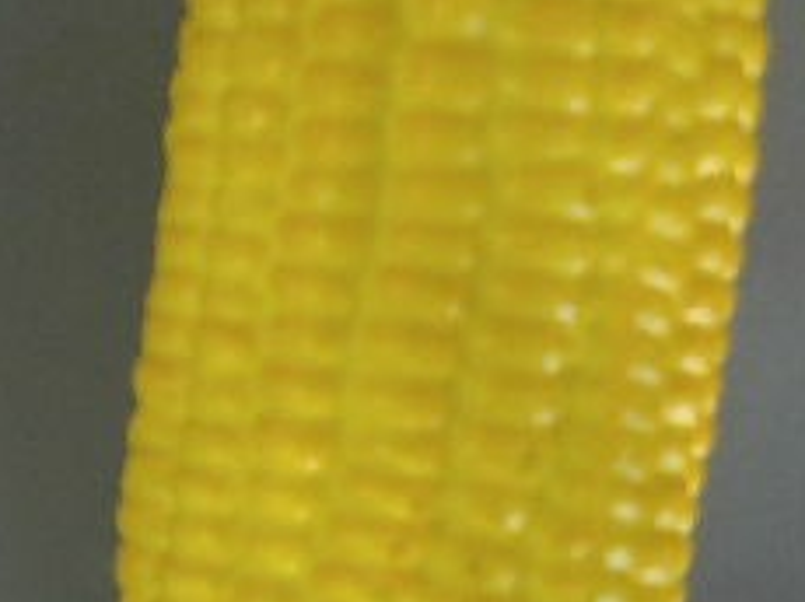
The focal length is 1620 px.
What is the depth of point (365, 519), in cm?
13.3
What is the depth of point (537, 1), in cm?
13.0
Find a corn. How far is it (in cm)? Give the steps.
Pixel: (467, 113)
Opposite edges: (130, 457), (689, 527)
Apparent size = sqrt((689 - 130)**2 + (527 - 457)**2) = 563 px
Real size ~ 4.8 cm
Distance from the camera = focal length * real size / apparent size = 1620 * 4.8 / 563 = 13.8 cm
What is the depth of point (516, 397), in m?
0.131
